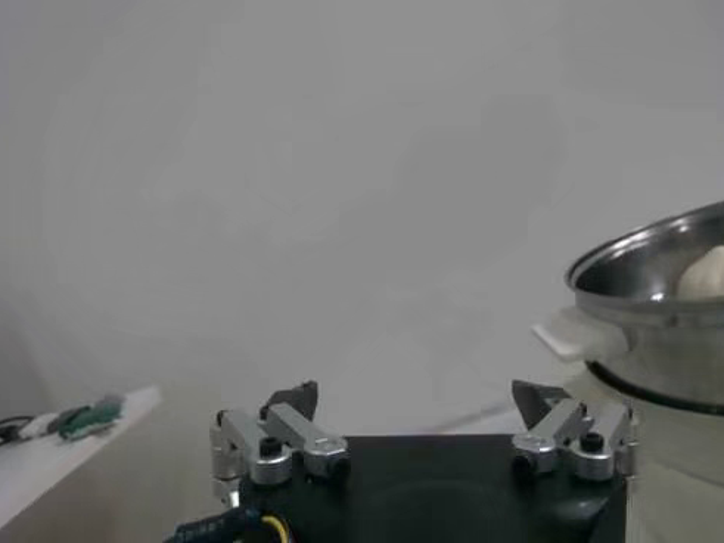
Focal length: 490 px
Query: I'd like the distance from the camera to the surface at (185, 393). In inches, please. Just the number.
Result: 28.3
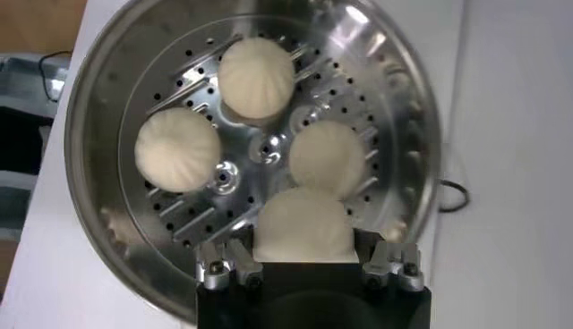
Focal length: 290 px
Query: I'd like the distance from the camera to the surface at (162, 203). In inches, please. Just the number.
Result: 11.1
